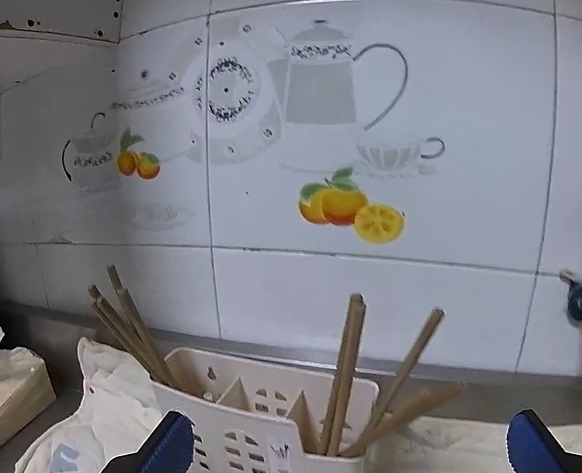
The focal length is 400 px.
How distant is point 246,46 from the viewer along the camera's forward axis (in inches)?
14.42

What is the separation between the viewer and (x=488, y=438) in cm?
33.6

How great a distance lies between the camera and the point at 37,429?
444 millimetres

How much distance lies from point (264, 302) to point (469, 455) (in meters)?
0.274

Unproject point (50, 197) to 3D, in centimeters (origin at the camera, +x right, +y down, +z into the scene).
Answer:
(-34.4, -6.9, 49.8)

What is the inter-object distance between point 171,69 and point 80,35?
11.7 cm

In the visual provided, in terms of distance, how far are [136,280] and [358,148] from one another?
310 mm

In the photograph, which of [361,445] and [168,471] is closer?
[168,471]

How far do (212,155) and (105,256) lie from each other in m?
0.209

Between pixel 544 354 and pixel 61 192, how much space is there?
0.623 meters

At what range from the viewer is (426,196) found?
13.61 inches

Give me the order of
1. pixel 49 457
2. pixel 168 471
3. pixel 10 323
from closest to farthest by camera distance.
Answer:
pixel 168 471 → pixel 49 457 → pixel 10 323

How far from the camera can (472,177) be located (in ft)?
1.077

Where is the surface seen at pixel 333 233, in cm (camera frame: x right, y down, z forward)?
(4.1, -0.3, 38.2)

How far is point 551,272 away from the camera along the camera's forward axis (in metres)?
0.319

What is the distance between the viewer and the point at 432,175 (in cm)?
34.0

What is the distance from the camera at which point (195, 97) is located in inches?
15.55

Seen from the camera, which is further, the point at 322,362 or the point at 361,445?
the point at 322,362

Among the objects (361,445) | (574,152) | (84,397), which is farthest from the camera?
(84,397)

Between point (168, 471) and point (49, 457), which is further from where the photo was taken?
point (49, 457)

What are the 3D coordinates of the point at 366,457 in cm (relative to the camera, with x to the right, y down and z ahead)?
(5.5, 16.9, 27.2)

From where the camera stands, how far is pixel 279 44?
0.356 m

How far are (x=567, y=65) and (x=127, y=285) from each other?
1.778ft
